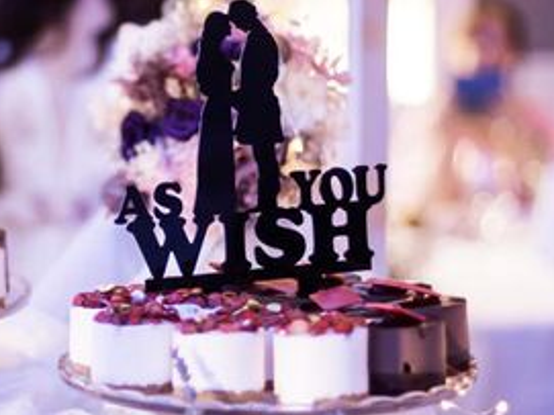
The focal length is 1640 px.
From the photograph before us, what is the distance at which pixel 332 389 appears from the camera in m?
2.16

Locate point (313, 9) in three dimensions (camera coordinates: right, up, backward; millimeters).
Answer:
(150, 814, -6756)

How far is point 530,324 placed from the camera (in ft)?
13.4

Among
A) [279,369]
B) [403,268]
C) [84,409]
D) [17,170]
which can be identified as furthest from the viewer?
[17,170]

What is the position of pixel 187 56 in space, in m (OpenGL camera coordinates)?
(-0.16, 0.26, -2.84)

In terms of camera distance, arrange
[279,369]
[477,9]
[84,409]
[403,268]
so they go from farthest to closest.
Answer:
[477,9], [403,268], [84,409], [279,369]

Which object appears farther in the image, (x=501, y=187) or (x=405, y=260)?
(x=501, y=187)

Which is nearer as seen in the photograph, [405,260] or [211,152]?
[211,152]

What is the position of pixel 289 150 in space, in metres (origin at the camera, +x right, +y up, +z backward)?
(0.02, 0.10, -2.78)

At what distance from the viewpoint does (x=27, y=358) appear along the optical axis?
286 cm

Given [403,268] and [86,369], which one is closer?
[86,369]

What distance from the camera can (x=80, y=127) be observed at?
5.13 metres

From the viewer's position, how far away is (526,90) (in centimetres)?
709

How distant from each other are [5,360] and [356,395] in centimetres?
88

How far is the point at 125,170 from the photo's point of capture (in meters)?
2.91

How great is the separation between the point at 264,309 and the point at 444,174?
3296 mm

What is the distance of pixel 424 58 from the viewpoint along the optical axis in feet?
22.7

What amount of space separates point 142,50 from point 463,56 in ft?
10.8

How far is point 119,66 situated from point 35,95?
7.25ft

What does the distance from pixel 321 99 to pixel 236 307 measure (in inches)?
22.8

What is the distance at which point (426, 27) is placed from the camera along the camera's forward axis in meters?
6.89

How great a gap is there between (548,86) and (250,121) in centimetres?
493

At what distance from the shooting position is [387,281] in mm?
2516
